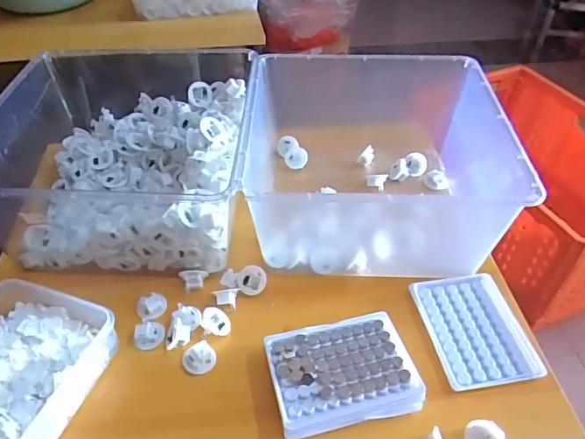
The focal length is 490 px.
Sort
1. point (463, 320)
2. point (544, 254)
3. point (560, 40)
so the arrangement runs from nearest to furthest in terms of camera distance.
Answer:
point (463, 320)
point (544, 254)
point (560, 40)

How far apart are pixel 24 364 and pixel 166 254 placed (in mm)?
170

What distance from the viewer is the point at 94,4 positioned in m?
1.010

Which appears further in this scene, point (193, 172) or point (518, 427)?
point (193, 172)

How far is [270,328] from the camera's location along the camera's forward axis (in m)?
0.527

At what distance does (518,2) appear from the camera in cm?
203.6

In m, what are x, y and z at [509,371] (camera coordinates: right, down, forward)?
(0.214, 0.149, 0.487)

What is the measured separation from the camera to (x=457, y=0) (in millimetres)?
2180

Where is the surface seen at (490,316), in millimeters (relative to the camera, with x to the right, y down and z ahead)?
(213, 104, 531)

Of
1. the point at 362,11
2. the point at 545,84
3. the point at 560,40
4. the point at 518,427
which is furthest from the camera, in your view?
the point at 362,11

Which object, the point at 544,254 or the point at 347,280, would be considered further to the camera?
the point at 544,254

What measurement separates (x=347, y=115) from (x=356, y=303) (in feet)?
1.967

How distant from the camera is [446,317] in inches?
20.87

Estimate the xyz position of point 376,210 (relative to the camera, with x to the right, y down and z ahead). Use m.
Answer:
(0.105, -0.011, 0.617)

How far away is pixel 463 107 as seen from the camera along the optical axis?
2.162 feet

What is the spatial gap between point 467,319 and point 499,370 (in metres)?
0.061

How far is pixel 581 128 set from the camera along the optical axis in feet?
3.742

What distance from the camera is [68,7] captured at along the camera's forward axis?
998 millimetres

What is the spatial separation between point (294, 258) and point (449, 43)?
1675mm

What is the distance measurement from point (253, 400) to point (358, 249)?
20.8 centimetres

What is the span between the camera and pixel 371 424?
1.474ft

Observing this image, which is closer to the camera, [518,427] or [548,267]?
[518,427]

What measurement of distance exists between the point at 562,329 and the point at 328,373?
29.88 inches
